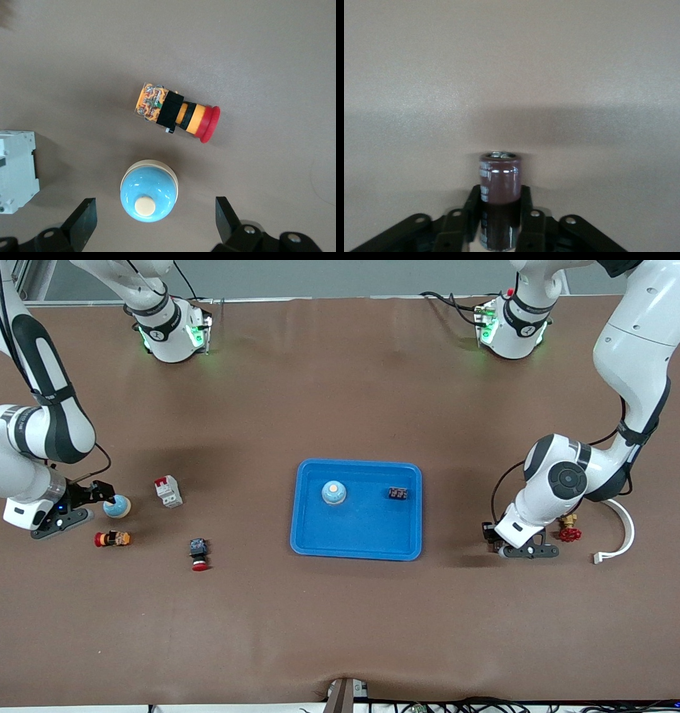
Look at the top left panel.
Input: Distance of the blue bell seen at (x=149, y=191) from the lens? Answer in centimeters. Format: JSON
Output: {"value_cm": 19.5}
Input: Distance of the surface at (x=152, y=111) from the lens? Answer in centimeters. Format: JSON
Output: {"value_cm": 18.9}
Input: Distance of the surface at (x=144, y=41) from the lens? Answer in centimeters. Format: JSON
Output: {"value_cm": 20.4}
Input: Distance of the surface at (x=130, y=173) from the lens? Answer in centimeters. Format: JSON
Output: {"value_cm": 20.9}
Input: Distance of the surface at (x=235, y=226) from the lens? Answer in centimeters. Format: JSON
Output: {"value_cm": 11.3}
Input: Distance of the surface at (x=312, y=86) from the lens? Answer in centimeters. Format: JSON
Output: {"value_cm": 20.6}
